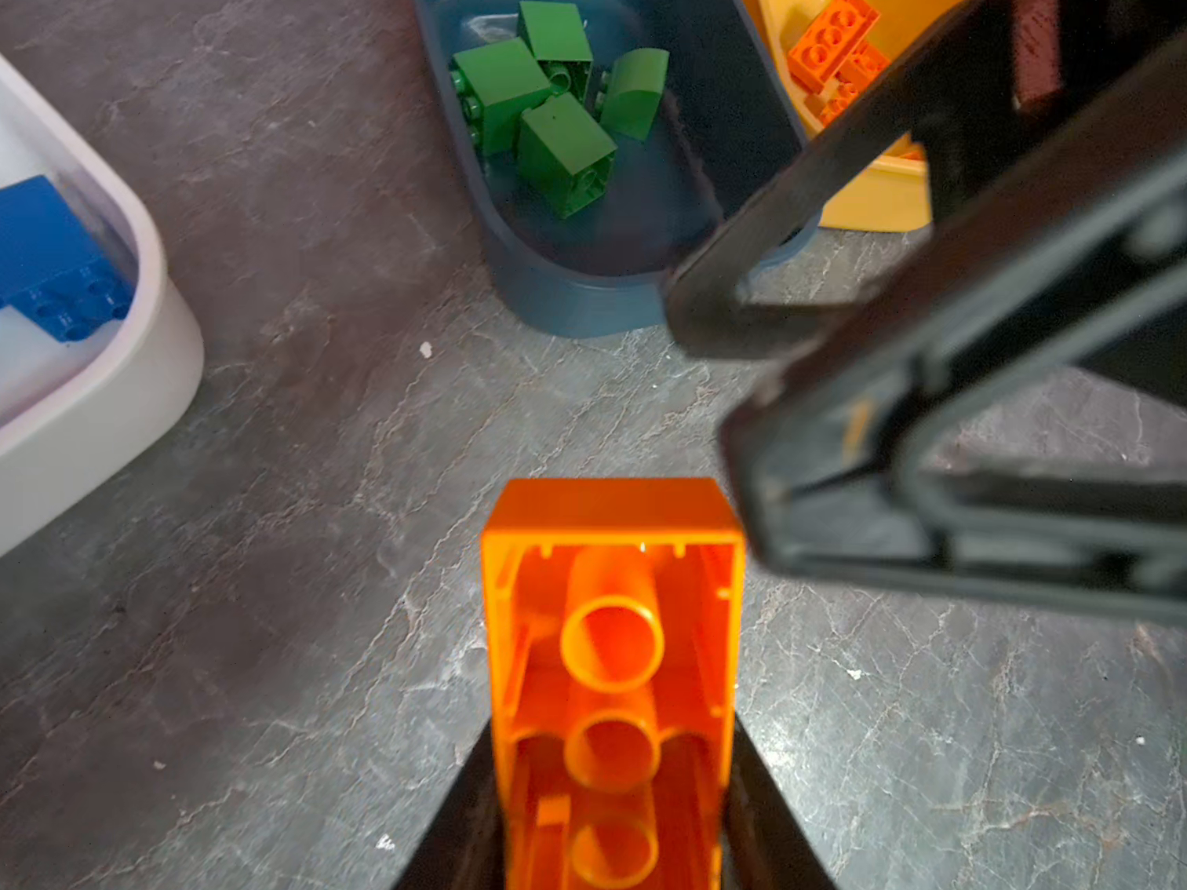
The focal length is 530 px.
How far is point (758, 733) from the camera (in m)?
0.23
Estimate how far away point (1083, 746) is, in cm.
26.9
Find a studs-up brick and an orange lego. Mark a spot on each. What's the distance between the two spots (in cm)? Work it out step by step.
Studs-up brick: at (16, 227), depth ≈ 18.6 cm
Orange lego: at (613, 561), depth ≈ 7.0 cm
Offset across the image ≈ 22.5 cm
Depth offset = 18.6 - 7.0 = 11.6 cm
Straight-line distance = √(offset across the image² + depth offset²) = √(22.5² + 11.6²) = 25.3 cm
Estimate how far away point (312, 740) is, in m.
0.19
